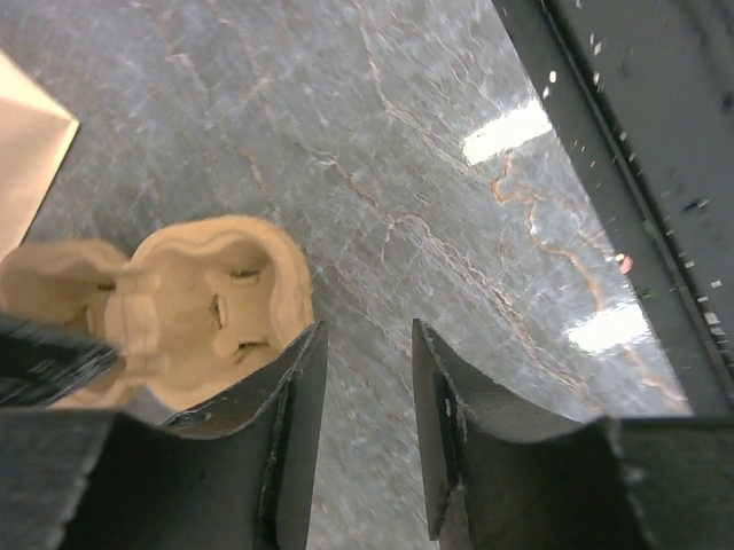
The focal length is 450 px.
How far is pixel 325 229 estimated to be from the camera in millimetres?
275

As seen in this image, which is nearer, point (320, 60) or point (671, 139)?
point (671, 139)

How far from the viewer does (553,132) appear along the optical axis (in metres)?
0.23

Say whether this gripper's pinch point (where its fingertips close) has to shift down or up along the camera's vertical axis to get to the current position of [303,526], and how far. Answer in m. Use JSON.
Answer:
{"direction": "down", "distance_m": 0.039}

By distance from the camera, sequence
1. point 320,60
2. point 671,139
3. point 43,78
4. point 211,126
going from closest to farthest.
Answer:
point 671,139 < point 320,60 < point 211,126 < point 43,78

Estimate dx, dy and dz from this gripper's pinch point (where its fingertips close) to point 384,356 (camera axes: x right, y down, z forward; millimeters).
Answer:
(8, 30, 122)

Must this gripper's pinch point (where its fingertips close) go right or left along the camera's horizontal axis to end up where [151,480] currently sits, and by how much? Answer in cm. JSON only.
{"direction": "left", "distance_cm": 1.8}

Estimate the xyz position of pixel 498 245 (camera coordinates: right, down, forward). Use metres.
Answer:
(0.069, -0.017, 0.247)

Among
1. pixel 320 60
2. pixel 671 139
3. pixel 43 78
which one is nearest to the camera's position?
pixel 671 139

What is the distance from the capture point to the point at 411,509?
274mm

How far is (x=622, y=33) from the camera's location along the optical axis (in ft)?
0.72

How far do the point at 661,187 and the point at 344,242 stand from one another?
0.559 feet

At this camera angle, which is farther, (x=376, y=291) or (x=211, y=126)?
(x=211, y=126)

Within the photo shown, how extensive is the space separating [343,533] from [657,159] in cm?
28.4

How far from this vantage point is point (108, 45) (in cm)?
30.9

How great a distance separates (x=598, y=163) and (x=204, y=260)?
218mm

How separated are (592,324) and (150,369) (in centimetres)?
24.4

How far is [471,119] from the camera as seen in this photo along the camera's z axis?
0.25 m

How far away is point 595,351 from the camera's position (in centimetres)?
23.8

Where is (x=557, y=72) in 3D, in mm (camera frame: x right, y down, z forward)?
(96, -107, 233)

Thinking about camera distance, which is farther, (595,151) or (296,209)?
(296,209)

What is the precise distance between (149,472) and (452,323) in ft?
0.75

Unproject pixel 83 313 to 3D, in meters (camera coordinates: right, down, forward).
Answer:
(-0.204, 0.026, 0.313)

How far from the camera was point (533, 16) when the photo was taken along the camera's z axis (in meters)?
0.23

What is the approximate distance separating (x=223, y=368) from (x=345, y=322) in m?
0.08

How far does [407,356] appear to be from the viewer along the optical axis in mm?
267

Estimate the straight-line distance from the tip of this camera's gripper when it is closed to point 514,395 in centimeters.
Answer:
6.8
